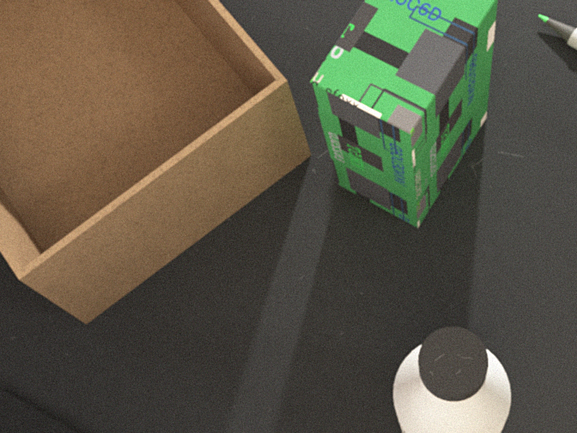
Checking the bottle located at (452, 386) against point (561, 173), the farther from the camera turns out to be point (561, 173).
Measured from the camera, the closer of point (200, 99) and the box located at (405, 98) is the box located at (405, 98).
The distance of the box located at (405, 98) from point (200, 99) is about 240 millimetres.
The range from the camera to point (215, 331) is 692 millimetres.
